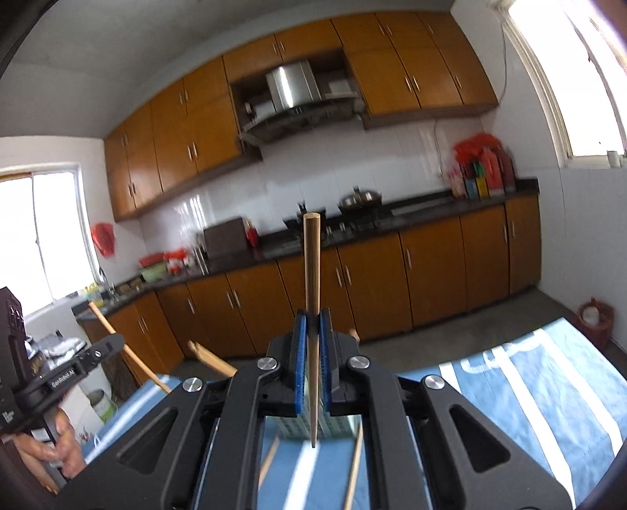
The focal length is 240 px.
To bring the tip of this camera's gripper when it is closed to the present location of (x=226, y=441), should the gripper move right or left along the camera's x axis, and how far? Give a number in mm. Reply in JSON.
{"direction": "left", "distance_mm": 23}

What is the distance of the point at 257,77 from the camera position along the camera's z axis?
142.1 cm

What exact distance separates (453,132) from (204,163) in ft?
6.557

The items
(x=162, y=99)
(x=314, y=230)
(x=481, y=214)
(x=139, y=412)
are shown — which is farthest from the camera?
(x=162, y=99)

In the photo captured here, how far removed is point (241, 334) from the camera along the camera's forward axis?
1615mm

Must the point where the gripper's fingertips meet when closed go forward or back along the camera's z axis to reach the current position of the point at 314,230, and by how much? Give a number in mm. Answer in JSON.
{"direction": "back", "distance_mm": 29}

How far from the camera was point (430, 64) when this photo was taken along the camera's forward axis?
1170 millimetres

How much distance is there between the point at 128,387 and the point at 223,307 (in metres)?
0.996

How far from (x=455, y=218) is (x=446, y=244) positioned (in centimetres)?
16.5

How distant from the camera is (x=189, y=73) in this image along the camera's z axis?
138.0 centimetres

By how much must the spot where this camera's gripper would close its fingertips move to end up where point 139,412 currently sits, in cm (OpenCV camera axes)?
(-46.7, 38.6, 28.6)

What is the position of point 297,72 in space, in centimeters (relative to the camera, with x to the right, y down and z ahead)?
(-11.6, -130.0, 136.7)

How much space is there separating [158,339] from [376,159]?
2231 mm

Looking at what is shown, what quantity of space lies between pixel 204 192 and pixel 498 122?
2595 millimetres

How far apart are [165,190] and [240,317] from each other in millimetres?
1178

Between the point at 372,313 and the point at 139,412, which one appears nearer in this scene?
the point at 139,412

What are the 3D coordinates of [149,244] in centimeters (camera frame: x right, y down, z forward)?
(-181.0, -11.0, 222.5)

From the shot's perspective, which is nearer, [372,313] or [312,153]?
[372,313]

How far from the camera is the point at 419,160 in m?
1.689

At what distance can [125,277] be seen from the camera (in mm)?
1860

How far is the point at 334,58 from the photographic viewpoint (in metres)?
1.384

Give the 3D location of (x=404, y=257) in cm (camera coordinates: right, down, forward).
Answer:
(52.8, 1.3, 134.3)

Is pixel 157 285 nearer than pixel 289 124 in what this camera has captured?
No

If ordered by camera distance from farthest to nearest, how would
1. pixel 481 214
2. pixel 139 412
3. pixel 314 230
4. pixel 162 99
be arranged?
pixel 162 99 → pixel 481 214 → pixel 139 412 → pixel 314 230

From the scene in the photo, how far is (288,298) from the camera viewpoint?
4.902ft

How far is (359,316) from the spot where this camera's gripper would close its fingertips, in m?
1.418

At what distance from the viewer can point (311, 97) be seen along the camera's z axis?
1416 millimetres
